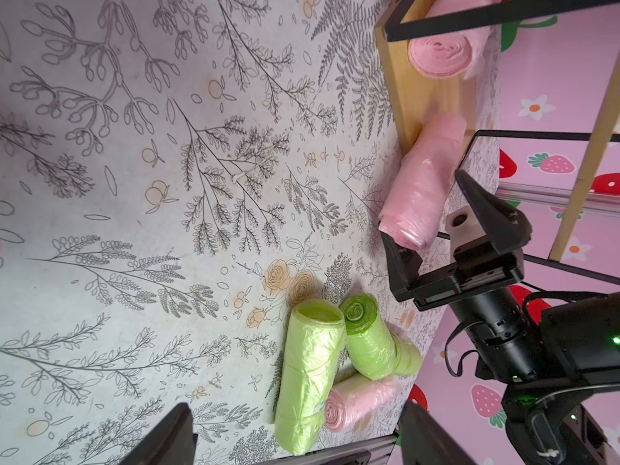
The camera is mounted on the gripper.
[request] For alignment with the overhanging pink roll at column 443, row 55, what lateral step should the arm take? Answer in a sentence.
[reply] The lateral move that lines the hand up with the overhanging pink roll at column 443, row 55 is 0.137 metres right.
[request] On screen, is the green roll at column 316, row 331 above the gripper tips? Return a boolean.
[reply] True.
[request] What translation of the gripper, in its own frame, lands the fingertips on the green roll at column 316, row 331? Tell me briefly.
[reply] Go 0.012 metres right, 0.079 metres down and 0.129 metres forward.
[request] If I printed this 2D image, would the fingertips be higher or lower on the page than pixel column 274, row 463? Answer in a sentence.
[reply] In the 2D image, the fingertips appear higher than pixel column 274, row 463.
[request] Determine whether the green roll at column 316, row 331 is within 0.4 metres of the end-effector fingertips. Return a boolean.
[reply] True
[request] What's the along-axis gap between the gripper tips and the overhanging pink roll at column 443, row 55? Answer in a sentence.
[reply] Moving straight along its axis, the tool tip reaches the level of the overhanging pink roll at column 443, row 55 after 0.258 metres.
